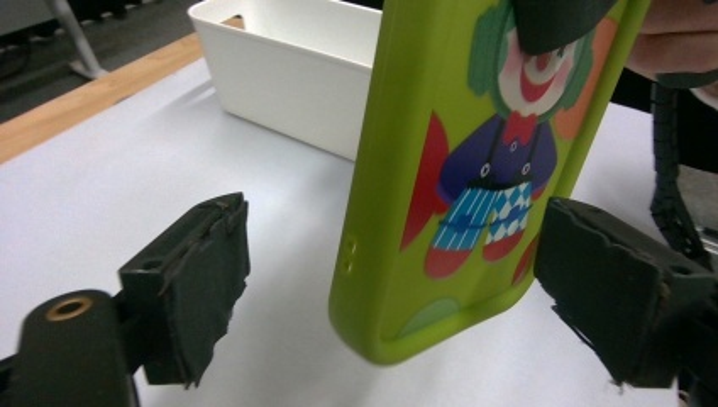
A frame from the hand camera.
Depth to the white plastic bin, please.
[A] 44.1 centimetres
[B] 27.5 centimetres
[B]
